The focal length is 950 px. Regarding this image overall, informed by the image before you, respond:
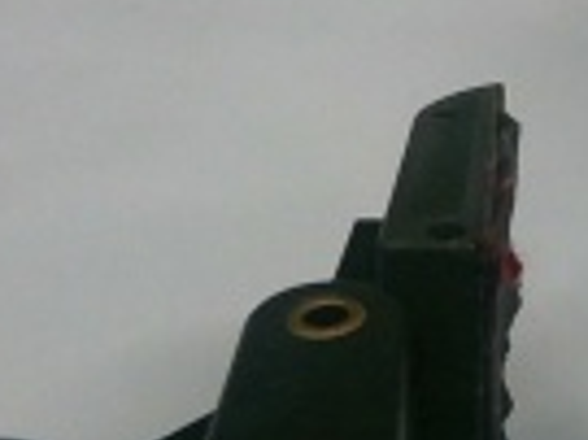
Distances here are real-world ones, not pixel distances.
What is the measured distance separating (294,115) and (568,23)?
6.6 centimetres

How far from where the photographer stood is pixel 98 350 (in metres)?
0.157

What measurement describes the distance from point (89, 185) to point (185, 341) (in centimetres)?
4.1

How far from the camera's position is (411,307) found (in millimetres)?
76

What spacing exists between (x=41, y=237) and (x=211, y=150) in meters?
0.033

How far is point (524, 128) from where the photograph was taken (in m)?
0.181

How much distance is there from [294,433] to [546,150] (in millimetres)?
128

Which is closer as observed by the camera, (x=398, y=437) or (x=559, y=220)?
(x=398, y=437)

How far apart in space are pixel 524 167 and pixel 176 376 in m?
0.072

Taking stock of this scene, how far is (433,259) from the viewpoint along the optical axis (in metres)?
0.074

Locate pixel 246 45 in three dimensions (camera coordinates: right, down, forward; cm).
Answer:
(-0.9, -3.7, 20.7)

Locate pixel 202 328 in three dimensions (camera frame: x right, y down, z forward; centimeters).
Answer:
(-1.3, 1.7, 15.8)

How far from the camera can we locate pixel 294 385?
0.220ft

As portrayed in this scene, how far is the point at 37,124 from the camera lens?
0.195 m

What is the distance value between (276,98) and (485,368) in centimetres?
12.5

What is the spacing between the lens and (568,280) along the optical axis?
15.5 centimetres

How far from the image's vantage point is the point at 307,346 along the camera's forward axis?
0.231 ft

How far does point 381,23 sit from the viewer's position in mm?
209

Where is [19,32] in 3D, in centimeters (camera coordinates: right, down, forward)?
(-5.6, -4.0, 21.6)
